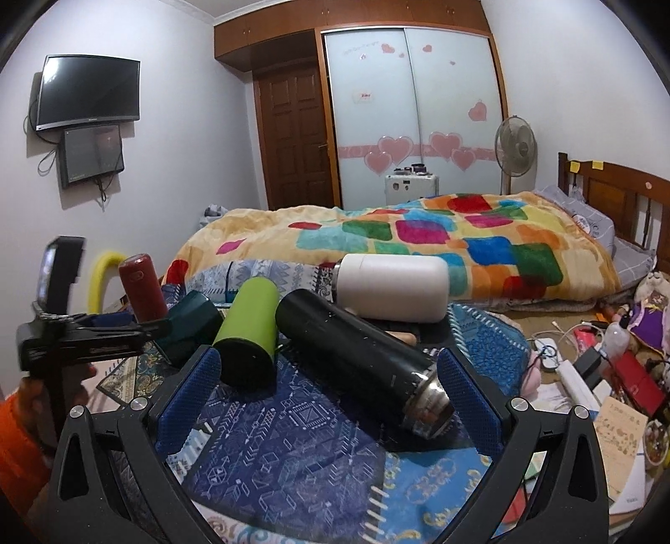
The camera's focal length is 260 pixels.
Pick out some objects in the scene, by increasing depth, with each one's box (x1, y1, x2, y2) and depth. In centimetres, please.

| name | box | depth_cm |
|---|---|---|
| black thermos bottle | [276, 289, 454, 438] | 16.3 |
| green cylindrical bottle | [213, 277, 279, 389] | 21.5 |
| white cylindrical bottle | [333, 254, 449, 323] | 27.2 |
| red can | [119, 254, 168, 323] | 30.0 |
| blue patterned pouch | [448, 303, 530, 396] | 30.5 |
| colorful blanket | [165, 192, 620, 300] | 58.6 |
| electric fan | [495, 116, 537, 177] | 115.7 |

